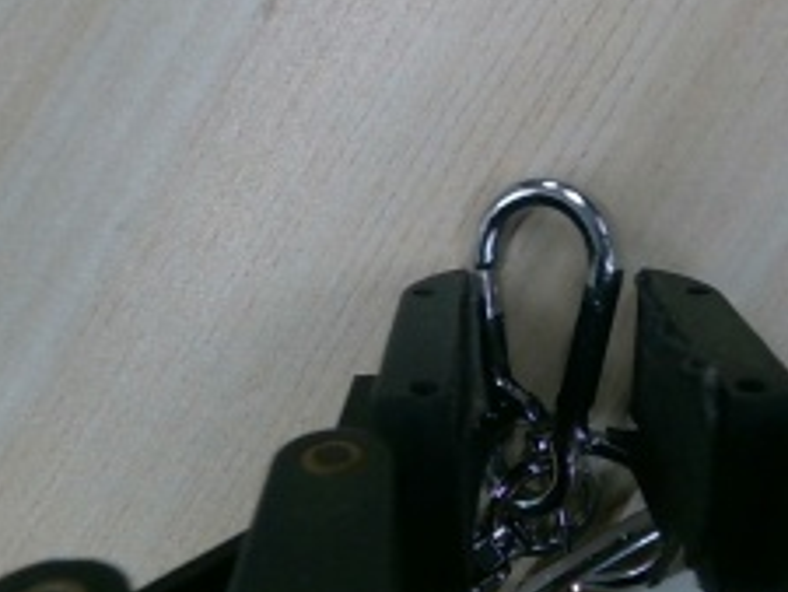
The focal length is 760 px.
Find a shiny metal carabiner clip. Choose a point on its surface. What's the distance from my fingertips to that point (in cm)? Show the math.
Where the fingertips would meet: pixel (562, 324), depth ≈ 11.2 cm
Shiny metal carabiner clip: pixel (558, 197), depth ≈ 10.3 cm
Forward = object depth − fingertip depth = 10.3 − 11.2 = -0.9 cm
Right of the fingertips ≈ -0.1 cm
Down from the fingertips ≈ -1.8 cm
Straight-line distance = √(forward² + right² + down²) = √((-0.9)² + (-0.1)² + (-1.8)²) = 2.0 cm
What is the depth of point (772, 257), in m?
0.108
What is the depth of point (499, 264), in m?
0.107
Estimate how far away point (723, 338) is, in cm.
7.6
